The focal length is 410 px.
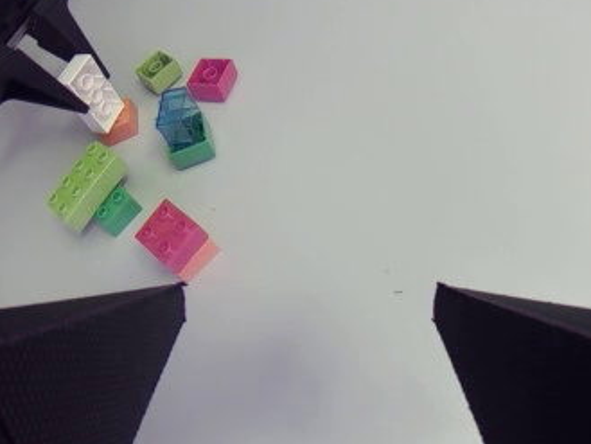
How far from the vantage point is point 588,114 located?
0.254m

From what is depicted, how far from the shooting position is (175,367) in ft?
0.785

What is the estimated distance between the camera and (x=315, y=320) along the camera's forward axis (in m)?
0.236

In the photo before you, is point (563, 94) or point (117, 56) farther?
point (117, 56)

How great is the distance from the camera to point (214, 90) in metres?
0.314

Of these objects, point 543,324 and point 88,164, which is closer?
point 543,324

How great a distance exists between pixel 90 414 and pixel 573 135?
32.3 cm

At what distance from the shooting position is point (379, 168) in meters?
0.271

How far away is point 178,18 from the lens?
15.81 inches

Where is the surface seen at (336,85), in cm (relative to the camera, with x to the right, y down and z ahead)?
(3.2, -10.8, 31.1)

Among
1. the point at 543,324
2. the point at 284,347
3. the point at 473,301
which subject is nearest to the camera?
the point at 543,324

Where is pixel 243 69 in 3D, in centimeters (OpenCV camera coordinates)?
(-4.7, -13.3, 34.0)

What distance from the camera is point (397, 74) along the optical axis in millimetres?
304

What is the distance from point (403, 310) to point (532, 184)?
0.124 meters

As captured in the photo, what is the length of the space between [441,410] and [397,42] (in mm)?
286

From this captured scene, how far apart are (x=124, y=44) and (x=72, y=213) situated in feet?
0.802

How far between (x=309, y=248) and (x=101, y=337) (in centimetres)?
18.8

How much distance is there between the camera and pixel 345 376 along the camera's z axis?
219mm

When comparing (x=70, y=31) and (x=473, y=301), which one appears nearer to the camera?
(x=473, y=301)

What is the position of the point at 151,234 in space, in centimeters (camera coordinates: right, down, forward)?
(-8.5, 0.8, 23.3)

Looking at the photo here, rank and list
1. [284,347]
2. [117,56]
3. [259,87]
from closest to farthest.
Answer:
[284,347]
[259,87]
[117,56]

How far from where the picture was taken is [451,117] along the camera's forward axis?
277 millimetres

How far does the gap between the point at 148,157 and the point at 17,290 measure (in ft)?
0.545
